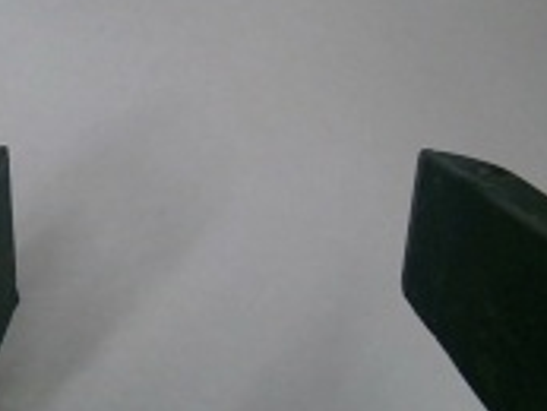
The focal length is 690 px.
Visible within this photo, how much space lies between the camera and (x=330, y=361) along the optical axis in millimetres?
156

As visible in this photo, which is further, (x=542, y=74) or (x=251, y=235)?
(x=542, y=74)

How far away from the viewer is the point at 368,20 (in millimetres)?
204

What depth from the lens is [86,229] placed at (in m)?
0.137

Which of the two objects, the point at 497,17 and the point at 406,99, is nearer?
the point at 406,99

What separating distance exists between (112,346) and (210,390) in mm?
22

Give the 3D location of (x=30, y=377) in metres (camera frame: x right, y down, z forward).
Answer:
(-0.045, 0.032, 0.121)

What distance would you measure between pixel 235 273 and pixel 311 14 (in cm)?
8.2

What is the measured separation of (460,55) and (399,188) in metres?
0.058

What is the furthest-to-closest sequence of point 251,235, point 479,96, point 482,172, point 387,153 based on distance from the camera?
point 479,96 → point 387,153 → point 251,235 → point 482,172

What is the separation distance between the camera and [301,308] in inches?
6.18

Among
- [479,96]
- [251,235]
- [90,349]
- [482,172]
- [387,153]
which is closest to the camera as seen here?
[482,172]

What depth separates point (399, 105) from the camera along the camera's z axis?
0.649ft

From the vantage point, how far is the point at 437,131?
20.1 cm

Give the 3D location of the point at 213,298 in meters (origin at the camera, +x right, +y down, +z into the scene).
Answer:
(-0.013, 0.020, 0.146)

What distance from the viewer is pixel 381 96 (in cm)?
19.6

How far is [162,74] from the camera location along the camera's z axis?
0.161 m

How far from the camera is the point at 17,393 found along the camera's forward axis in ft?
0.390

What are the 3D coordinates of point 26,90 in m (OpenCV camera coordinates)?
(-0.053, -0.025, 0.141)

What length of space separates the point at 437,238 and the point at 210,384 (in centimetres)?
6.0

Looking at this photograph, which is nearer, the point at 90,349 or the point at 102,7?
the point at 90,349
